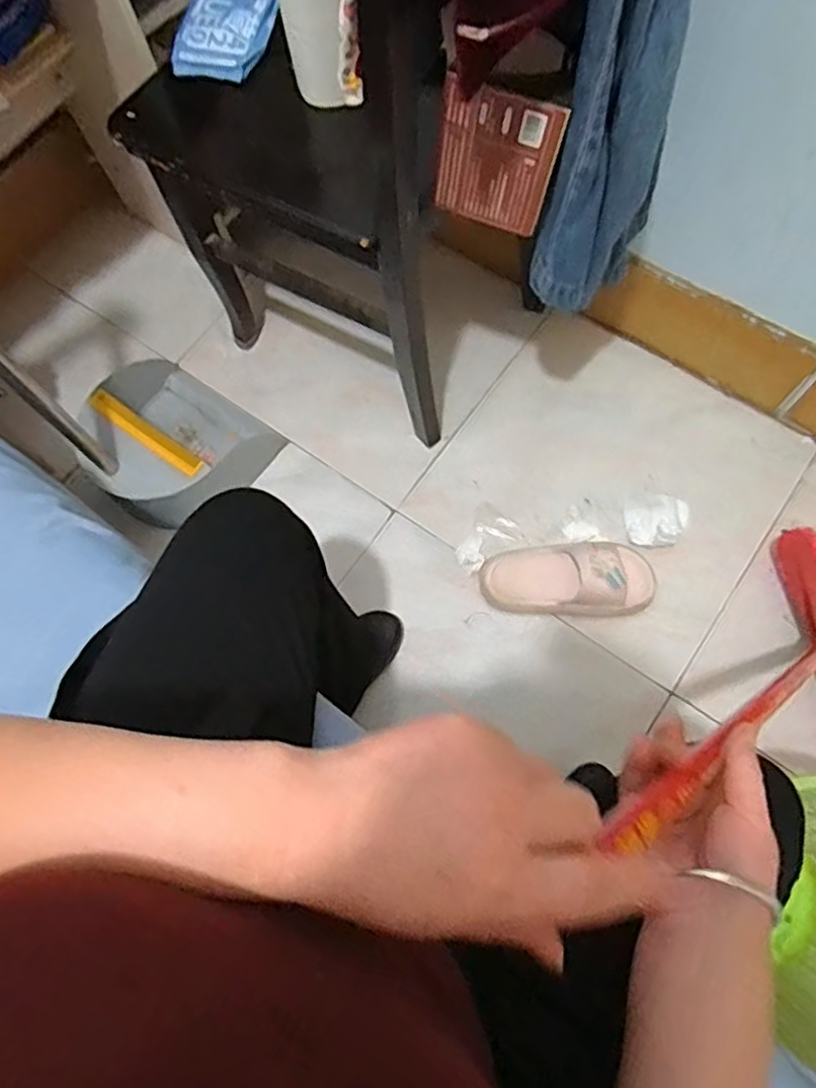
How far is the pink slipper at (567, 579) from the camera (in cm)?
97.7
